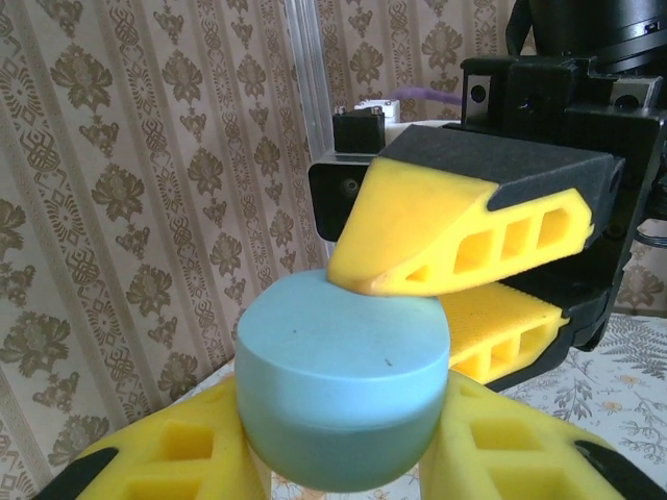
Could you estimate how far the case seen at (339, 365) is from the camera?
63 millimeters.
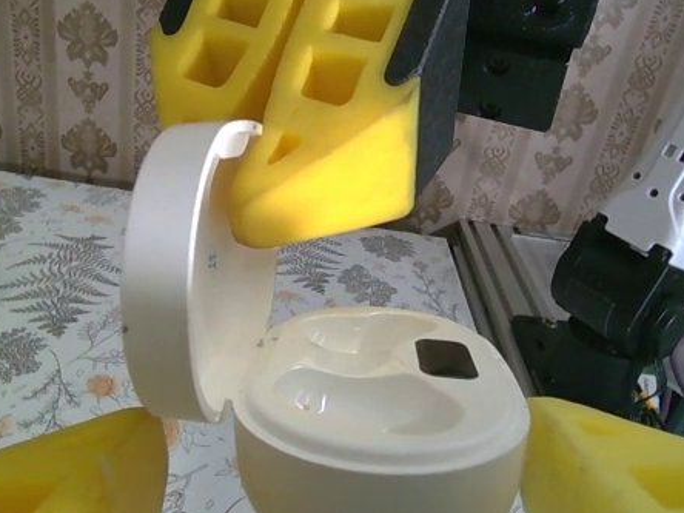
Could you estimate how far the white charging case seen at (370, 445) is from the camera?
77 millimeters.
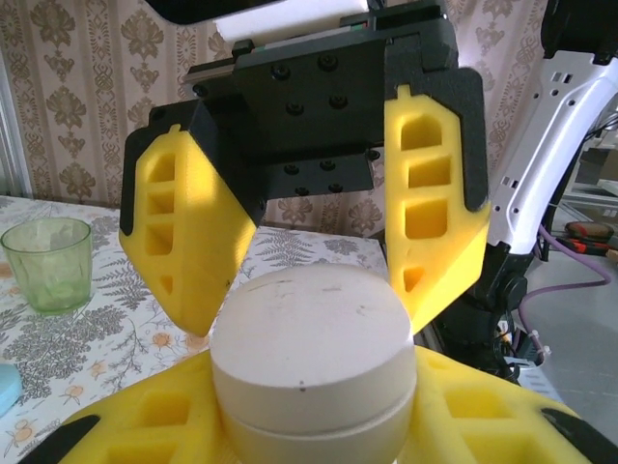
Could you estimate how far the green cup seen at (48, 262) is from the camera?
388 millimeters.
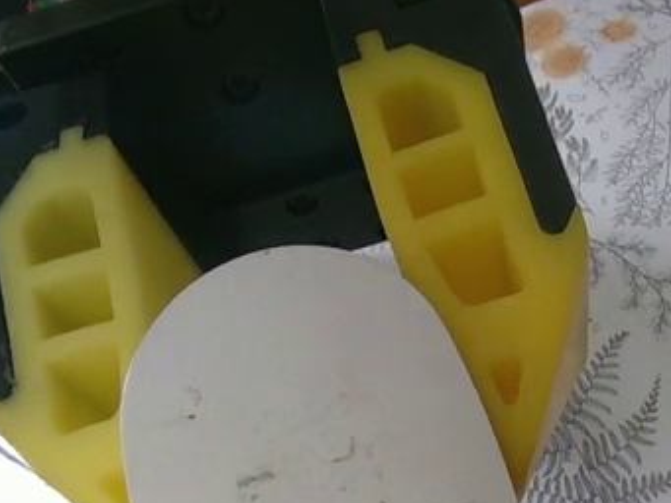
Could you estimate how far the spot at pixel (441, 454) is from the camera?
79 millimeters.
